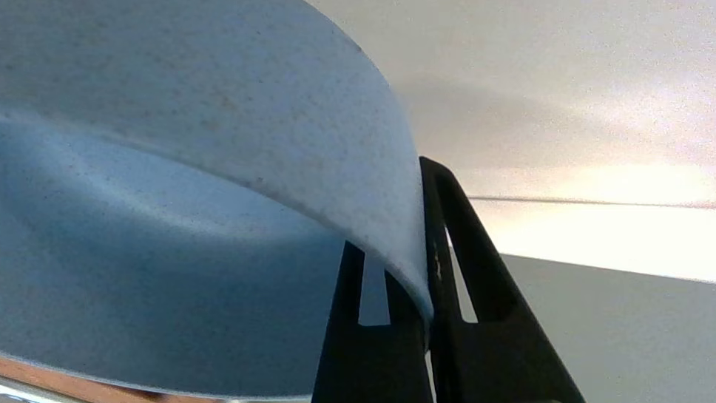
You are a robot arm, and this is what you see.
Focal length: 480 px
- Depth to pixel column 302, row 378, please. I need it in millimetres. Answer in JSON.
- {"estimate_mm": 153}
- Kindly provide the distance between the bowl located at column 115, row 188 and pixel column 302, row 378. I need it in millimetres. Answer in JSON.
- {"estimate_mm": 89}
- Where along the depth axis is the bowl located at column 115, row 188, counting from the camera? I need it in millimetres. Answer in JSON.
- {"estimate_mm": 163}
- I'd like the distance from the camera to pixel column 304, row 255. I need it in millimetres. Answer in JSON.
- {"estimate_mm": 171}
